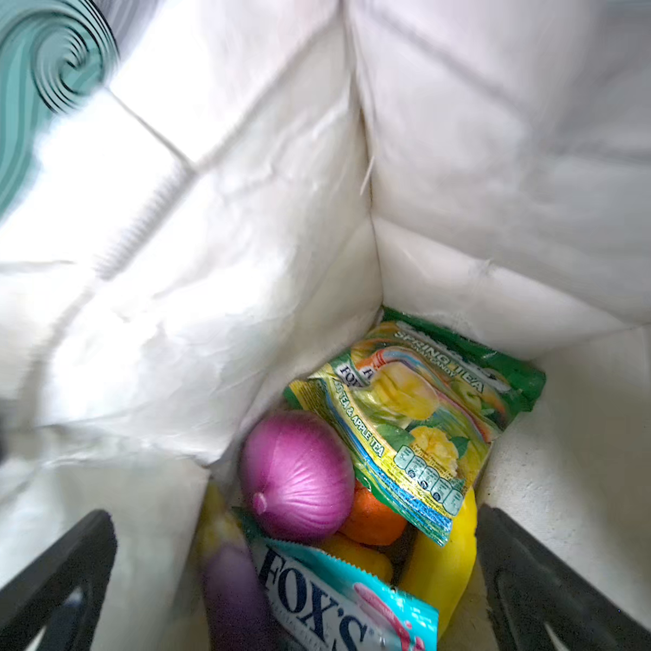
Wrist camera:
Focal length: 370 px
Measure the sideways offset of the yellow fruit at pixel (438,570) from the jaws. That's 0.089 meters right.
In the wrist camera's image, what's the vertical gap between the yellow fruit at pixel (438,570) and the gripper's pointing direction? About 0.136 meters down.
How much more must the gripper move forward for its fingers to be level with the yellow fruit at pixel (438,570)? About 0.069 meters, forward only.
